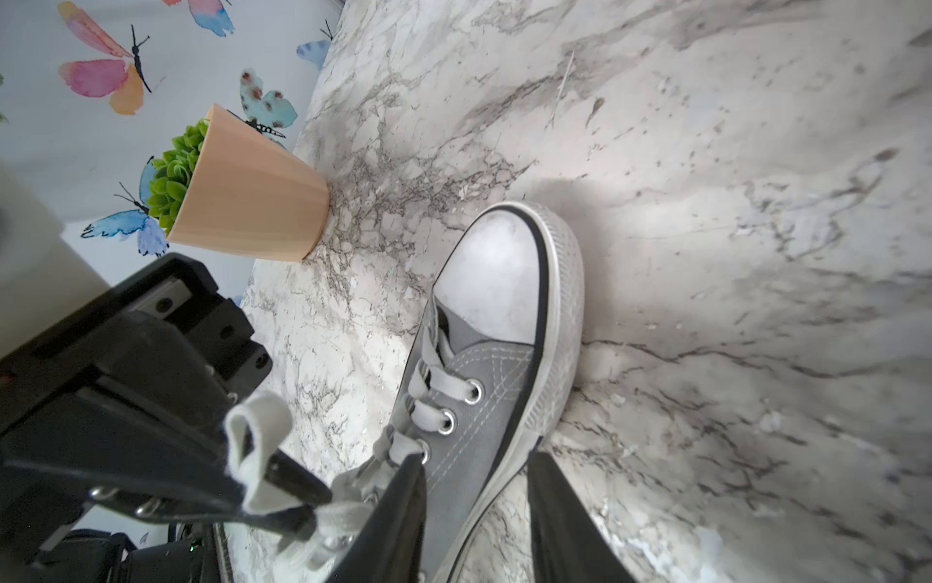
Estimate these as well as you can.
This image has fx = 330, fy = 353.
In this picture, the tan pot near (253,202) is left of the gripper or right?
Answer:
left
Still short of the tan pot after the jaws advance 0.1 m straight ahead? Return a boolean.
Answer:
true
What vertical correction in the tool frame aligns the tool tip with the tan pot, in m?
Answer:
up by 0.017
